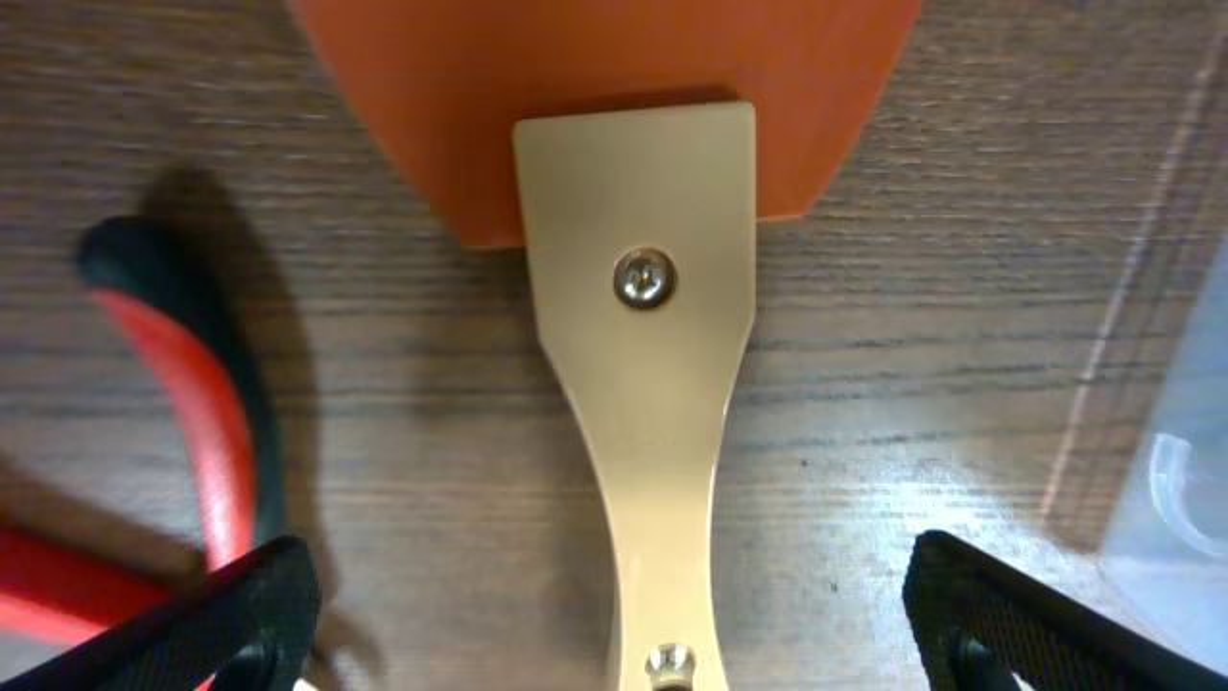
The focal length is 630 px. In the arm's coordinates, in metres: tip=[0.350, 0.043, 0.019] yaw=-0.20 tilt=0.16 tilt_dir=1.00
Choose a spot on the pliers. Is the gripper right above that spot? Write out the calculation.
Pliers: at (70, 594)
Going straight down, the gripper lands at: (605, 518)
Gap right in the image: about -0.098 m
Gap up in the image: about -0.017 m
Image right, in the arm's axes = (cos(yaw), sin(yaw)) = (cos(-0.20), sin(-0.20)) = (0.980, -0.199)
Image up, in the arm's axes = (-sin(yaw), cos(yaw)) = (0.199, 0.980)
Move = gap right * image right + gap up * image up = -0.098 * (0.980, -0.199) + (-0.017) * (0.199, 0.980) = (-0.099, 0.003) m
Target = tip + move = (0.350, 0.043) + (-0.099, 0.003) = (0.251, 0.046) m
Distance to move = sqrt((-0.099)^2 + 0.003^2) = 0.099 m
Lined up (within 0.02 m)? 0.099 >= 0.02, so no
